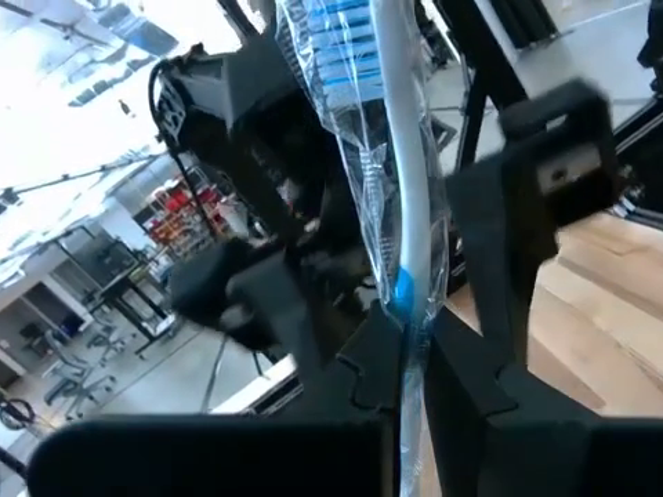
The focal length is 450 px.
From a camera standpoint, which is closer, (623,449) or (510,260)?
(623,449)

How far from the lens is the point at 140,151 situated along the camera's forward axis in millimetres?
5013

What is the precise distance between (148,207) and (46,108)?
4.357 ft

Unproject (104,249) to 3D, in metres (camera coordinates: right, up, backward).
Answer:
(-2.500, -0.009, -5.178)

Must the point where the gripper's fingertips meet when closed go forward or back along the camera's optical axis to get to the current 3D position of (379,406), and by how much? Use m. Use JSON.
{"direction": "back", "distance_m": 0.049}

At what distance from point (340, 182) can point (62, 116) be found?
18.054ft

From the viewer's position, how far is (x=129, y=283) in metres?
5.326

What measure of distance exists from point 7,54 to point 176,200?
194.8cm

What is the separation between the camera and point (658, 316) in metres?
0.378

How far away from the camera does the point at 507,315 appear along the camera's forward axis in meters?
0.134

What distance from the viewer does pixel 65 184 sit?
494.8 cm

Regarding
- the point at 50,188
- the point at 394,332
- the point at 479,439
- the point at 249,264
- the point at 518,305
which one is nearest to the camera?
the point at 479,439

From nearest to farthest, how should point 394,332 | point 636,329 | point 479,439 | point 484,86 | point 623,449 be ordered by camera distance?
point 623,449
point 479,439
point 394,332
point 636,329
point 484,86

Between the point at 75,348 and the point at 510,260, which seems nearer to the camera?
the point at 510,260

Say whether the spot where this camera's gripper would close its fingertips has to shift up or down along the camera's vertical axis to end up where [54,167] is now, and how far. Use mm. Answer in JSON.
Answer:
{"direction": "up", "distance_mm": 856}

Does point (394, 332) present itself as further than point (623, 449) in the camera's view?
Yes

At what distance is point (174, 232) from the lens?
531.5cm

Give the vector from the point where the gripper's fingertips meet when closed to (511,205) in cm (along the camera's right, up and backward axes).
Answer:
(4.1, 3.5, -3.8)

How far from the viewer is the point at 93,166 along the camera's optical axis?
4.992m

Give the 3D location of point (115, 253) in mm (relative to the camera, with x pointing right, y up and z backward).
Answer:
(-2398, -56, -5214)

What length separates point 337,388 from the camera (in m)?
0.064

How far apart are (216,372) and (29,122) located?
124.08 inches

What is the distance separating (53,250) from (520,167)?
577.7cm

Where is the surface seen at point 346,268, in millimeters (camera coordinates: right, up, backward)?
(7, -9, -193)

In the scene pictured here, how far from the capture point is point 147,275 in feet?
17.536

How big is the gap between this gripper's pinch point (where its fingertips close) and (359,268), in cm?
8.6
